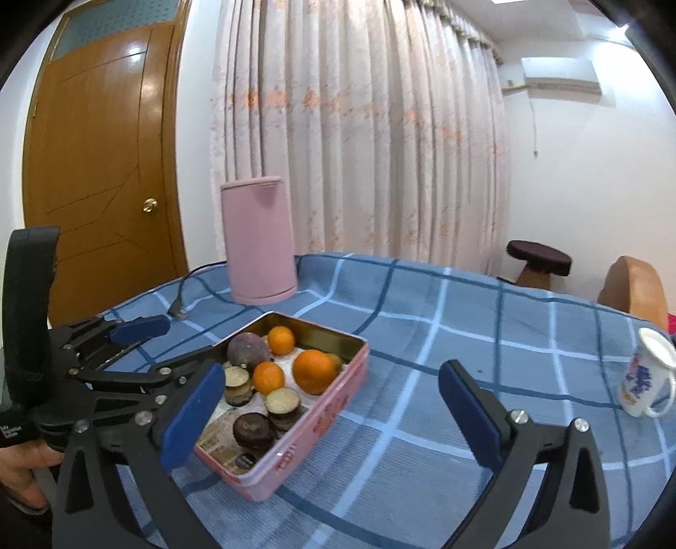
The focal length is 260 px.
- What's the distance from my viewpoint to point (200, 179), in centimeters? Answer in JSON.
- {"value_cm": 93.2}
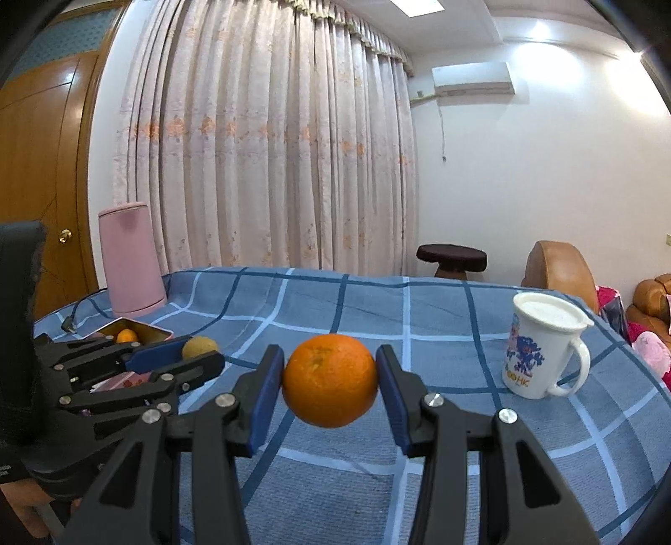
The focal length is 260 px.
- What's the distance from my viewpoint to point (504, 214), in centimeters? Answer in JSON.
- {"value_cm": 186.7}
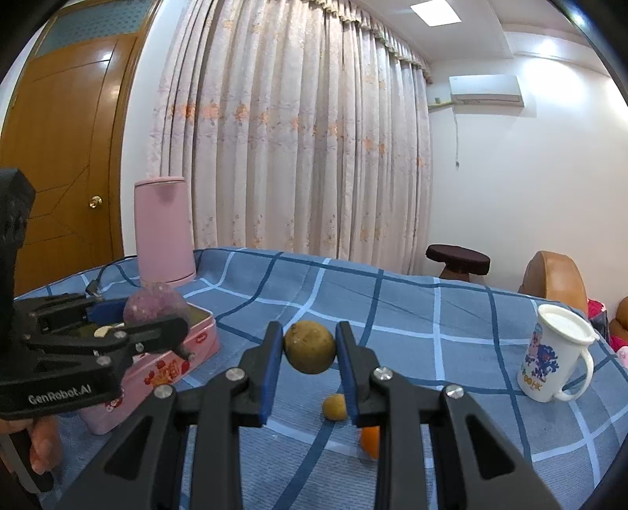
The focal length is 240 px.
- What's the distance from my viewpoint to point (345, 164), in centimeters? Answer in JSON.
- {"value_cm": 145.7}
